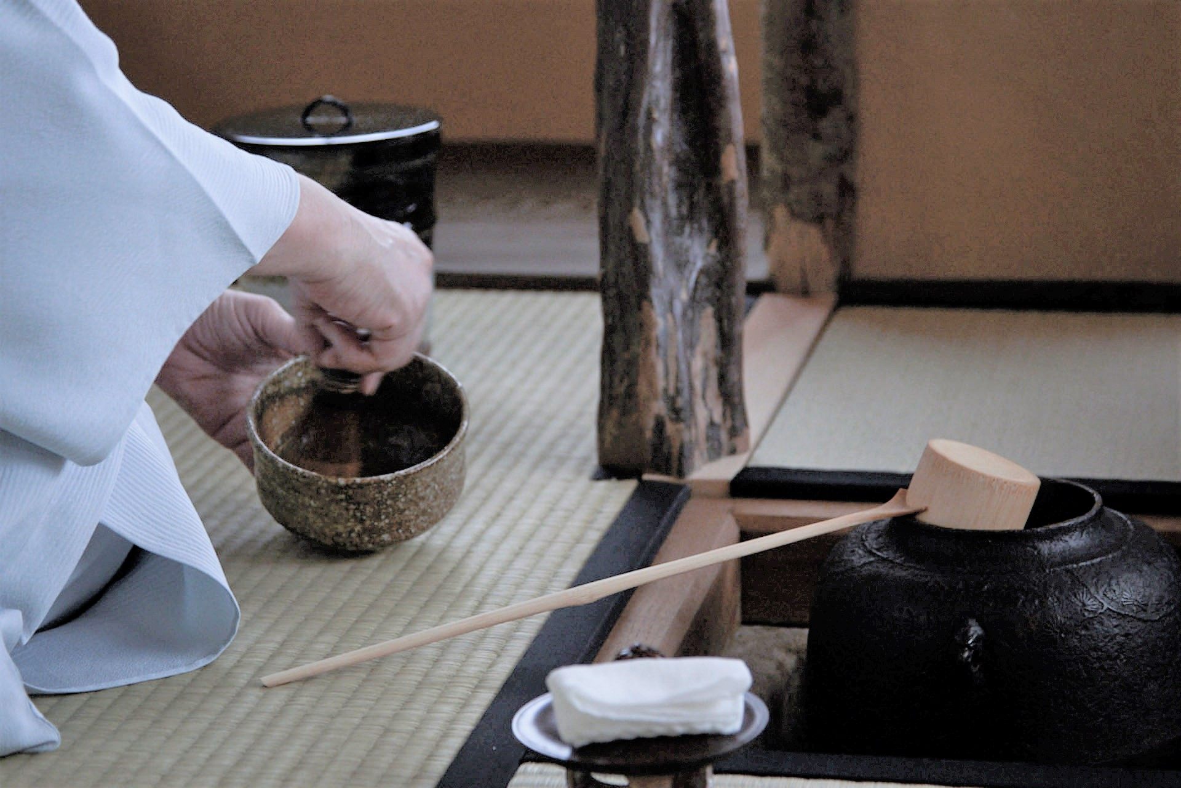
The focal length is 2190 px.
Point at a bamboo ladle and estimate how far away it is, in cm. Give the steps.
Position in the image: (930, 498)
Edge pixels: (262, 682), (1030, 475)
Apparent span = √((1030 − 262)² + (682 − 475)²) = 795 px
Physical span ≈ 40.4 cm
Distance = focal length × physical span ÷ apparent span = 2190 × 40.4 ÷ 795 = 111.3 cm
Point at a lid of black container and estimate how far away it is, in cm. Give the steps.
Position in the image: (330, 124)
Edge pixels: (214, 129), (441, 122)
Apparent span = √((441 − 214)² + (129 − 122)²) = 227 px
Physical span ≈ 16.4 cm
Distance = focal length × physical span ÷ apparent span = 2190 × 16.4 ÷ 227 = 158.2 cm
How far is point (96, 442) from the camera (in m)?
0.994
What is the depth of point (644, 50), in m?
1.341
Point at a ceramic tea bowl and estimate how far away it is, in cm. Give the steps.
Position in the image: (360, 494)
Edge pixels: (254, 468), (462, 447)
Apparent span = √((462 − 254)² + (468 − 447)²) = 209 px
Physical span ≈ 11.9 cm
Distance = focal length × physical span ÷ apparent span = 2190 × 11.9 ÷ 209 = 124.7 cm
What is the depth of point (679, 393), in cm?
140.0
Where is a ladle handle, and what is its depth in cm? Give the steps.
Position in the image: (593, 590)
Edge pixels: (262, 679), (919, 510)
Apparent span = √((919 − 262)² + (679 − 510)²) = 678 px
Physical span ≈ 33.6 cm
Distance = focal length × physical span ÷ apparent span = 2190 × 33.6 ÷ 678 = 108.5 cm
